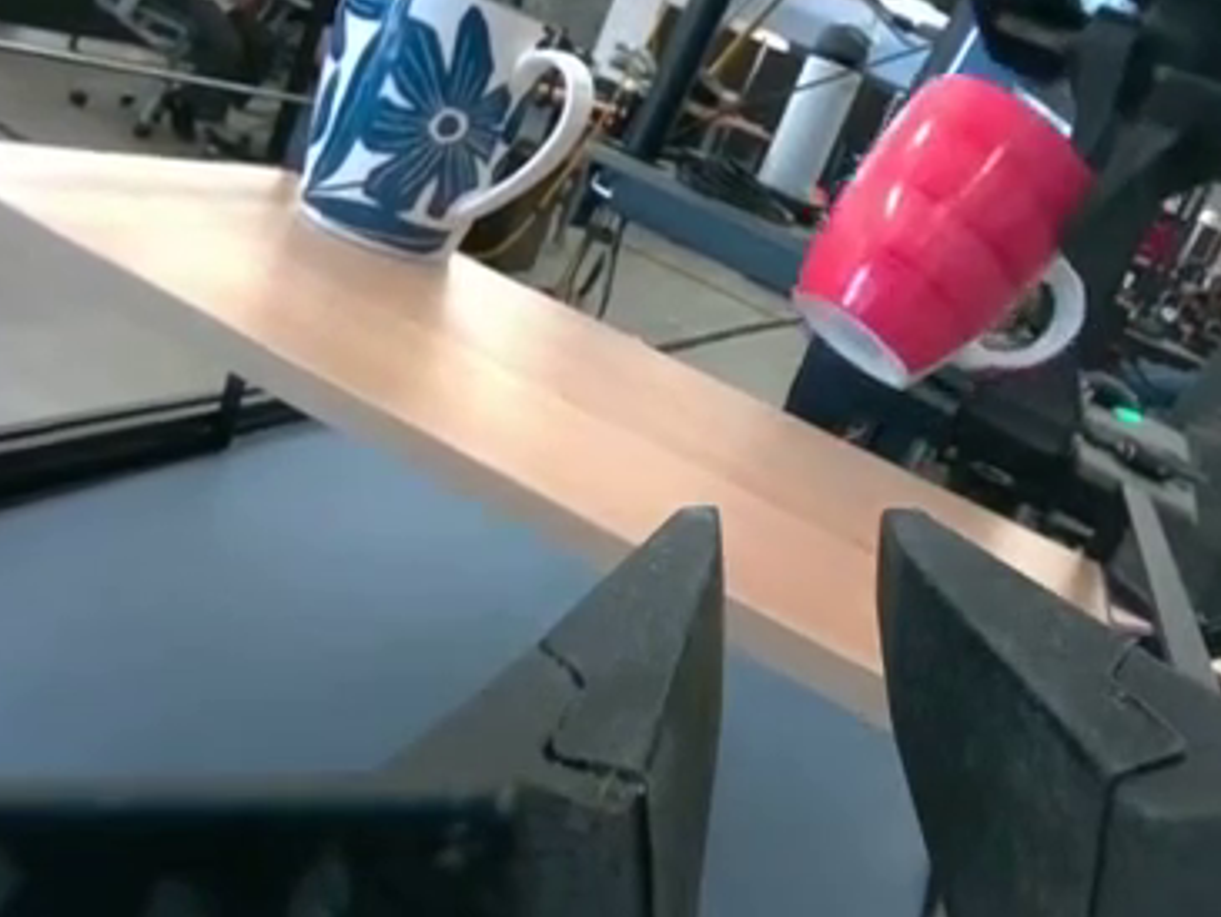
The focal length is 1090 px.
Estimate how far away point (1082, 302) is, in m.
0.45
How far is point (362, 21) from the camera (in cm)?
41.6
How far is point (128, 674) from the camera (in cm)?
37.0
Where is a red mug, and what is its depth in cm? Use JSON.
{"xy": [938, 242], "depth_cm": 40.9}
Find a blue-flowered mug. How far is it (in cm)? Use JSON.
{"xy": [439, 58], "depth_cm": 41.9}
